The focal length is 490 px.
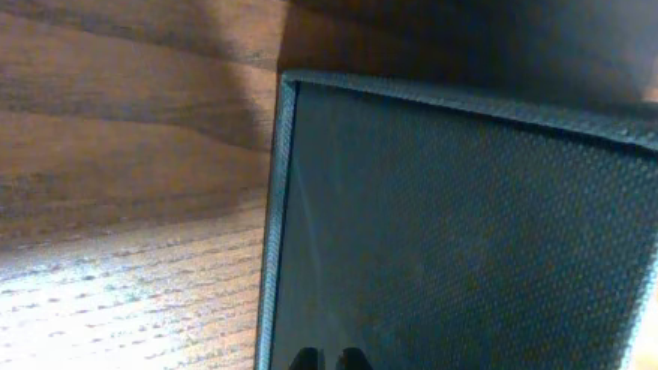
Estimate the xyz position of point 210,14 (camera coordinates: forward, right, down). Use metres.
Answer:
(0.098, -0.024, -0.034)

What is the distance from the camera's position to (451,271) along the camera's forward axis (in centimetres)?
7.9

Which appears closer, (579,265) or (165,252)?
(579,265)

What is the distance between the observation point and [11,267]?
88 mm

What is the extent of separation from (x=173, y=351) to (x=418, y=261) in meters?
0.066

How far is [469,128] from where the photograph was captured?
0.242 ft

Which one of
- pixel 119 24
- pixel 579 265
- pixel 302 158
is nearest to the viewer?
pixel 579 265

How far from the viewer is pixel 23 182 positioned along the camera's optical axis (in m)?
0.086

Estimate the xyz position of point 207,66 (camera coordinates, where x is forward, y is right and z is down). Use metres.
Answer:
(0.101, -0.025, -0.024)

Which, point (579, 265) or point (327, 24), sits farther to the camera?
point (327, 24)

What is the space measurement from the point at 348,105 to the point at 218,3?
0.033 m

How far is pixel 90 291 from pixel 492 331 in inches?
3.07

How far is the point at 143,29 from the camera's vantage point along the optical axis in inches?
3.58

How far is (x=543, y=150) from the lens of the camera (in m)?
0.065

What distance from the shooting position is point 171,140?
100 millimetres

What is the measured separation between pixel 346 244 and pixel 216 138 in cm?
3.6

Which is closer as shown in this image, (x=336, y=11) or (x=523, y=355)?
(x=523, y=355)

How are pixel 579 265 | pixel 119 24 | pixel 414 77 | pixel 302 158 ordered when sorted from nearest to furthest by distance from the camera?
1. pixel 579 265
2. pixel 119 24
3. pixel 302 158
4. pixel 414 77

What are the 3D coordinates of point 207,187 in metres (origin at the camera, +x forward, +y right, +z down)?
(0.108, -0.027, 0.001)

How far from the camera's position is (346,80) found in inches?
3.78

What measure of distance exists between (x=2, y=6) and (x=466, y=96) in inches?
2.94

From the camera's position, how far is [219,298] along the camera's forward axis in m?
0.118
